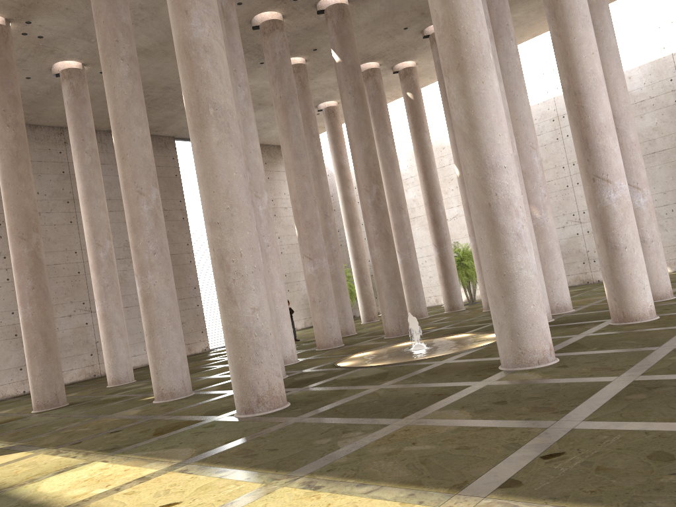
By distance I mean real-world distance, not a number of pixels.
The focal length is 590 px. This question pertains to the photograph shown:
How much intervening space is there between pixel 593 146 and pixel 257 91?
16.3 meters

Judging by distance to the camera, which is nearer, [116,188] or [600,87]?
[600,87]

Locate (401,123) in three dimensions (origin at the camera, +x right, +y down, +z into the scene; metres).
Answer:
(3.36, -6.88, 30.88)

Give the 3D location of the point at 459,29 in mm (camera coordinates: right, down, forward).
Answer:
(1832, -3390, 8854)

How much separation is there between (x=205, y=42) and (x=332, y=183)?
83.2 ft

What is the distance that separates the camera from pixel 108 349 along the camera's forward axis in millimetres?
18293

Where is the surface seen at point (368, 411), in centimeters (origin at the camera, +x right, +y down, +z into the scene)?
(40, 205, 759)

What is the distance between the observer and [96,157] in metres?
19.0

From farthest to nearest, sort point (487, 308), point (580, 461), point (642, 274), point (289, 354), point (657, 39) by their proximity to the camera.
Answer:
point (657, 39) → point (487, 308) → point (289, 354) → point (642, 274) → point (580, 461)

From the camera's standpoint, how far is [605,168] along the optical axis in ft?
37.1

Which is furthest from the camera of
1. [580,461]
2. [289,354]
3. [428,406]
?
[289,354]

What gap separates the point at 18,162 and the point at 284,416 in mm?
11438

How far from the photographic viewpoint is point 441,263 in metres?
23.9

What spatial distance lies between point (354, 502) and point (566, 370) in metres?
4.59

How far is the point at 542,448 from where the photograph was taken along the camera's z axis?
487 cm

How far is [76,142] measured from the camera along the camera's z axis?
18.8m

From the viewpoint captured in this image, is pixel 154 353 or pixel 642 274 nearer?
pixel 642 274

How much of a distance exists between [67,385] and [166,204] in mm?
9182

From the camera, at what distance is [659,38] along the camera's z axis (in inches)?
888

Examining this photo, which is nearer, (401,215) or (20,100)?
(20,100)

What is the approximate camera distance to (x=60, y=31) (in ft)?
55.7

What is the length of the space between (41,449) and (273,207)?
78.0ft

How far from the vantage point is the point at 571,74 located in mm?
11560
